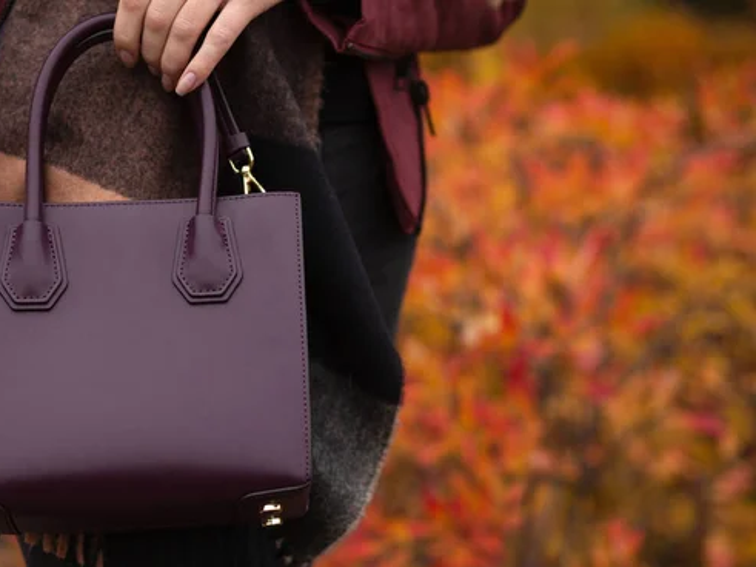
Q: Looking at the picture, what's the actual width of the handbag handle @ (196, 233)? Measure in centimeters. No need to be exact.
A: I'd say 12 centimeters.
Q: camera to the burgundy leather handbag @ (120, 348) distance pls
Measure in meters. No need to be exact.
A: 0.95 meters.
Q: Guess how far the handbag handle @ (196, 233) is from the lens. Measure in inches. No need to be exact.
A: That's 38 inches.
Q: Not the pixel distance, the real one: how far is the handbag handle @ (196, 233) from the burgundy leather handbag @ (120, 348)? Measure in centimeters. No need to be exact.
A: Somewhere around 8 centimeters.
